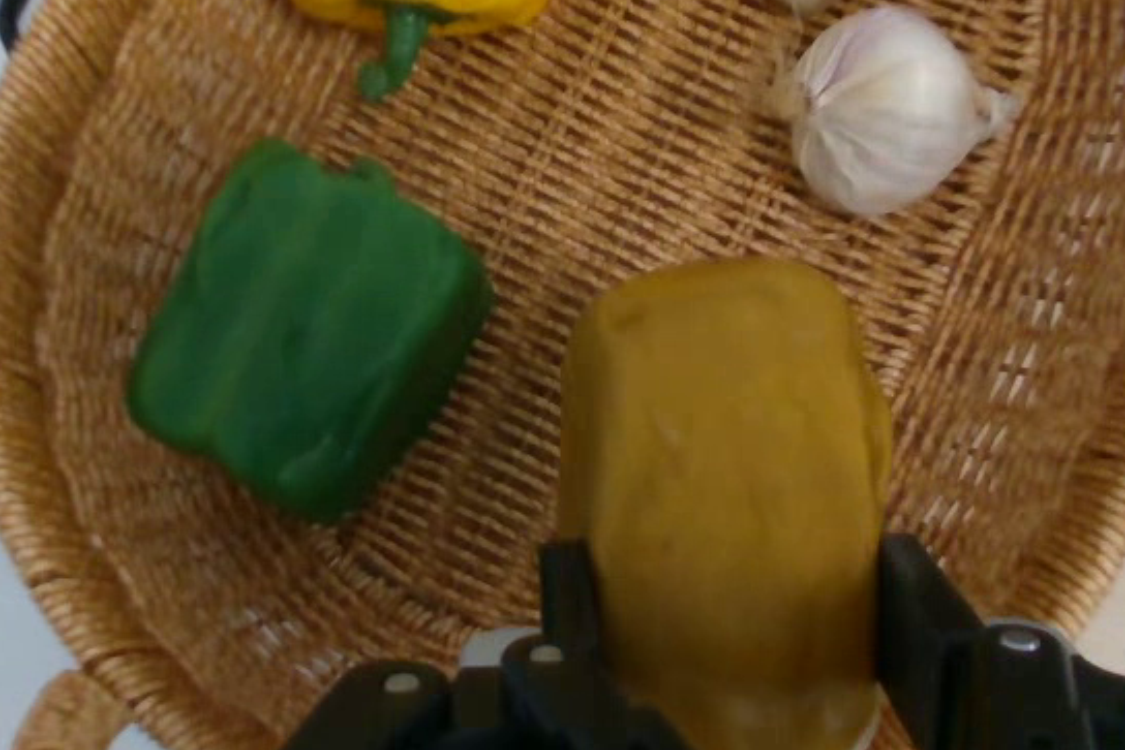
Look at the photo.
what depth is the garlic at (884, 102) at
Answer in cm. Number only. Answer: 29.5
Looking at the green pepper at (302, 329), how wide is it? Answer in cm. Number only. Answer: 7.1
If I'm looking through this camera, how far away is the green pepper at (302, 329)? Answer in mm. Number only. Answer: 277
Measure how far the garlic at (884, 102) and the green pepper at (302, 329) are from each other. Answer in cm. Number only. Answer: 14.5
